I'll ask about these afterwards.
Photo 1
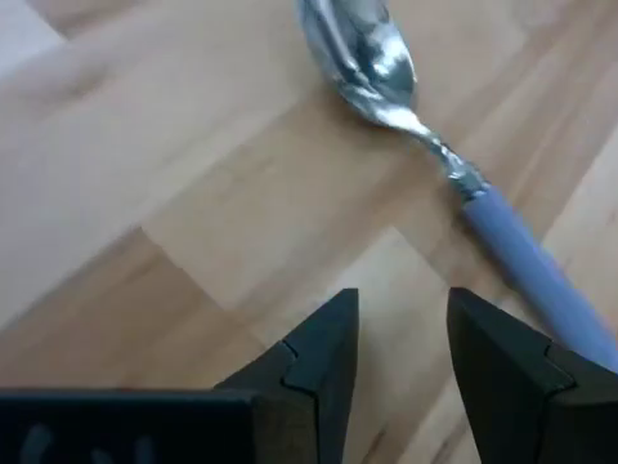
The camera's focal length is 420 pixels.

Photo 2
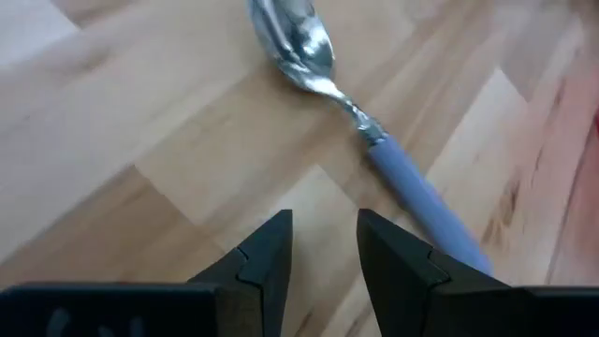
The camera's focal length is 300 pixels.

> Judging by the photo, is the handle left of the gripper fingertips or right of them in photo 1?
right
